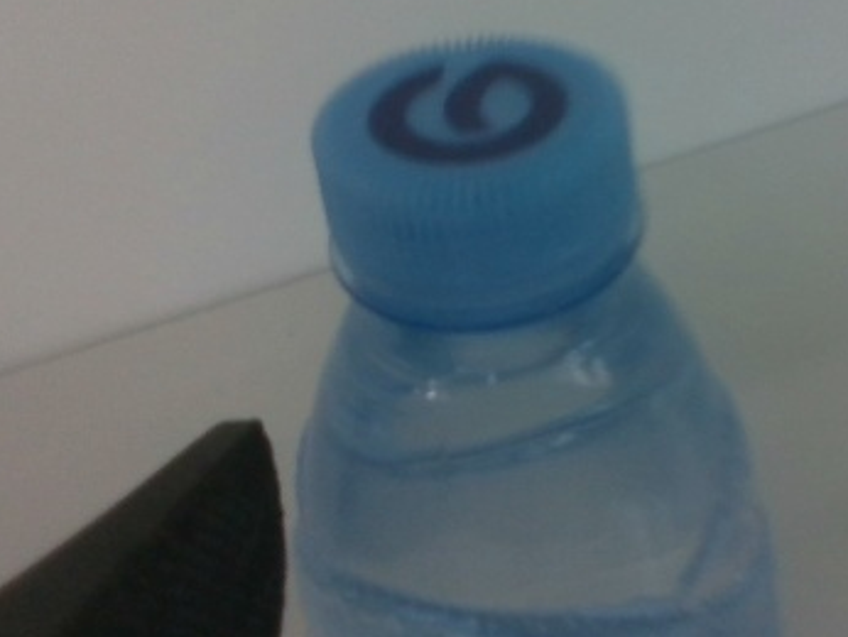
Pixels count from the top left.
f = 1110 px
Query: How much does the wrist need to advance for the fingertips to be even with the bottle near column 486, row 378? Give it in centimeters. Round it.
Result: ~20 cm
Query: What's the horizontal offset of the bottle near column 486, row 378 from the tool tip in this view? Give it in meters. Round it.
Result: Left: 0.03 m
